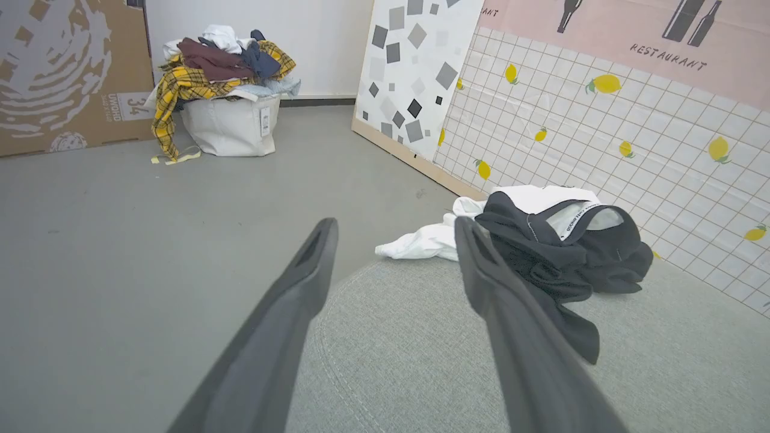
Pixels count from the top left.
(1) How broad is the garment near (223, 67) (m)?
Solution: 0.104 metres.
